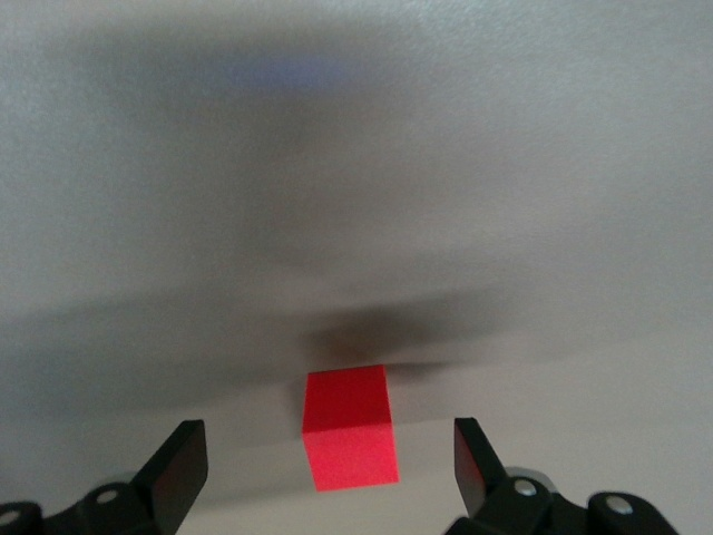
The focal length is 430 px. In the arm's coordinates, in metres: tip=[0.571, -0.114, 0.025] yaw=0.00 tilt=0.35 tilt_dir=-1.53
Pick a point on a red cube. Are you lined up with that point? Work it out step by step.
Red cube: pixel (348, 426)
Going straight down, the gripper lands at: (331, 408)
Error right in the picture ≈ 0.006 m
Error up in the picture ≈ -0.003 m
Picture right, in the arm's axes = (cos(yaw), sin(yaw)) = (cos(0.00), sin(0.00)) = (1.000, 0.000)
Picture up, in the arm's axes = (-sin(yaw), cos(yaw)) = (0.000, 1.000)
Move = error right * picture right + error up * picture up = 0.006 * (1.000, 0.000) + (-0.003) * (0.000, 1.000) = (0.006, -0.003) m
Target = tip + move = (0.571, -0.114) + (0.006, -0.003) = (0.577, -0.117) m
Distance to move = sqrt(0.006^2 + (-0.003)^2) = 0.007 m
Lined up (within 0.02 m)? 0.007 < 0.02, so yes
